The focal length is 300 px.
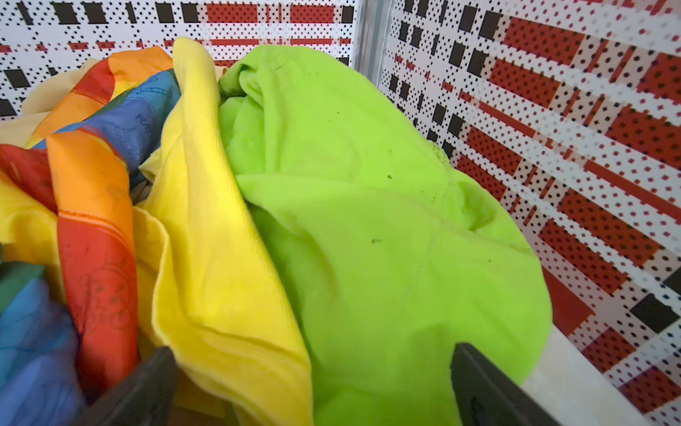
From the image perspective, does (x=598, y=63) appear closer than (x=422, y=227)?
No

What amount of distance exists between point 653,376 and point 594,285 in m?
0.066

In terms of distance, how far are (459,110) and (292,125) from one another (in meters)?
0.262

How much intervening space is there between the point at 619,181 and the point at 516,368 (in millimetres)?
203

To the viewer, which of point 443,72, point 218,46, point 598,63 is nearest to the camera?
point 598,63

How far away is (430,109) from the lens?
39.6 cm

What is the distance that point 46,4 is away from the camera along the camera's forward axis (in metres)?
0.303

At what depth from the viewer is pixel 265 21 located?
0.402m

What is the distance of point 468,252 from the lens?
12.8cm

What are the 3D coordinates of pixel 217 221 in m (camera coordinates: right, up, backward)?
(-0.059, -0.003, -0.137)

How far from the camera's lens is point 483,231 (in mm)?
162

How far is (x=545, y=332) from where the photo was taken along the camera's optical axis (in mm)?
119

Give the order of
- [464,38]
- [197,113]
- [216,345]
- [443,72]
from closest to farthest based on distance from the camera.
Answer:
[216,345] < [197,113] < [464,38] < [443,72]

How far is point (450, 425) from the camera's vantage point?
110 millimetres

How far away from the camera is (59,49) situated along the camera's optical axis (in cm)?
33.2

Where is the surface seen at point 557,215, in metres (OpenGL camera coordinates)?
(0.192, -0.001, -0.282)

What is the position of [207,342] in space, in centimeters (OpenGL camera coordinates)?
(-5.6, -5.0, -12.2)

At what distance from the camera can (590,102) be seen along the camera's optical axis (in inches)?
9.45

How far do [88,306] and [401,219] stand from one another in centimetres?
14.1

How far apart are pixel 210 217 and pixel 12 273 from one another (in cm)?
9.1

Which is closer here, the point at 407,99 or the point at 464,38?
the point at 464,38

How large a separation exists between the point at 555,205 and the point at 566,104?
8.2 centimetres

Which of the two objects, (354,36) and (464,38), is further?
(354,36)
